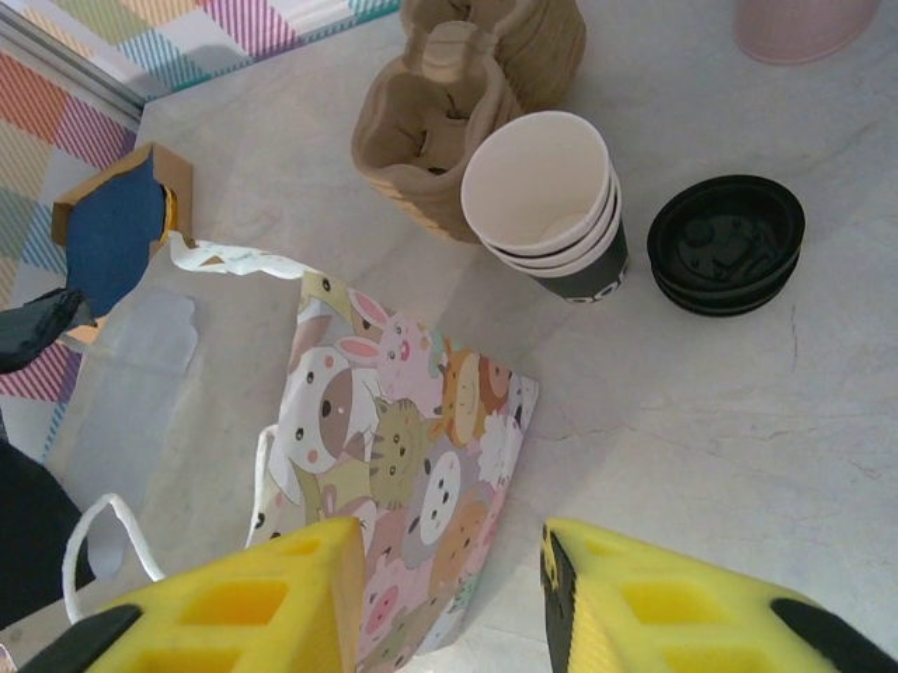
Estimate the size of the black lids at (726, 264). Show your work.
True span: about 9.5 cm
Endpoints: (726, 175), (726, 316)
Span in pixels = 316 - 175 = 141 px
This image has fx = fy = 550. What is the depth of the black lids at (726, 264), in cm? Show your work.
Depth = focal length * true span / span in pixels = 550 * 9.5 / 141 = 37.1 cm
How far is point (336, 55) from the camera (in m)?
0.652
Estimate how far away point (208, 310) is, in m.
0.294
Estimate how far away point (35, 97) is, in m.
0.752
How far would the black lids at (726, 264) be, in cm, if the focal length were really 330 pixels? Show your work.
Depth = focal length * true span / span in pixels = 330 * 9.5 / 141 = 22.2 cm
